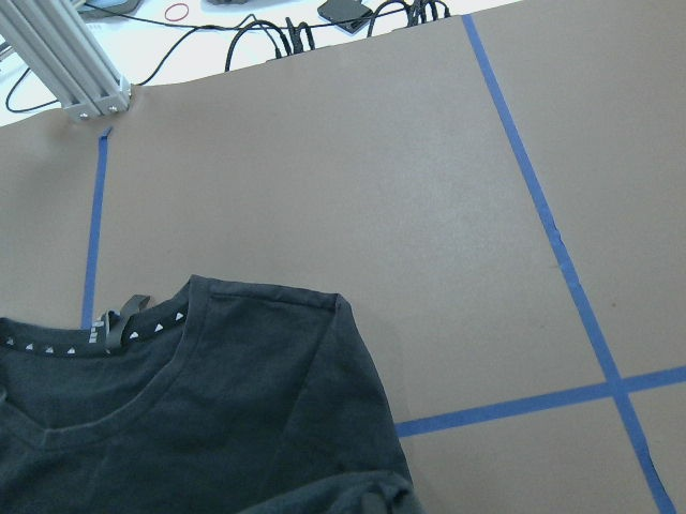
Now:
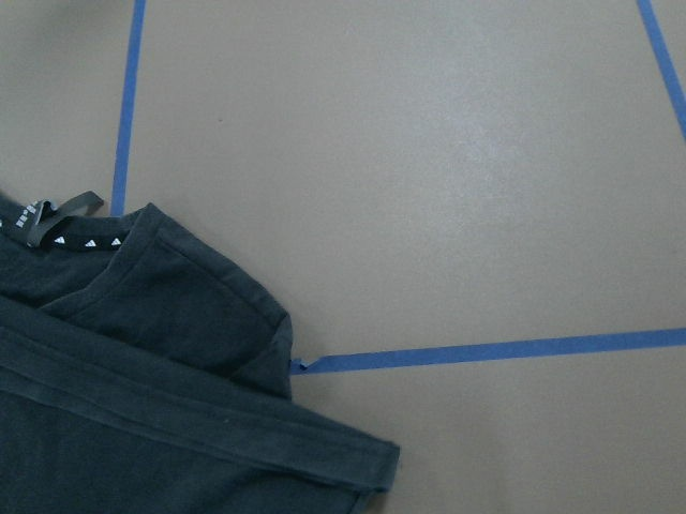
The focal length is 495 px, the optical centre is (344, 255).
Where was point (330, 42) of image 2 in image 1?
[248, 178]
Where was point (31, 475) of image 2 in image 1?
out of view
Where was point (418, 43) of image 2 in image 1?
[319, 171]
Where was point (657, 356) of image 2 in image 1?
[523, 420]
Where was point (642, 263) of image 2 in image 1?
[507, 341]
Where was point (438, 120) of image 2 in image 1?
[337, 235]
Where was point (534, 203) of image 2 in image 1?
[416, 298]
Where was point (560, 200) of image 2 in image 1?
[437, 293]
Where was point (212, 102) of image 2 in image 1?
[153, 239]
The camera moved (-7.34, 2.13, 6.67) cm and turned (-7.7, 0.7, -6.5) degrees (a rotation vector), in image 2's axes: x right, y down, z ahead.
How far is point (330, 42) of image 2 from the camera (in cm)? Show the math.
Same point in image 1: (248, 178)
Lens distortion: small
Corrected for the turn = (248, 178) rotated by (7.7, -0.7, 6.5) degrees = (252, 97)
Parallax in x = 252 - 330 = -78 px
Pixels from centre = 252 - 344 = -92 px
Depth = (focal length · move right - pixels from centre · move ahead) / parallax = (495 · (-7.34) - (-92) · 6.67) / (-78) = (-3633.3 - (-613.64)) / (-78) = -3019.66 / (-78) = 38.7 cm
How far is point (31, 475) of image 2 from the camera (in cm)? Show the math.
Same point in image 1: out of view, so can't triangulate
Depth by eye ≈ 28.3 cm
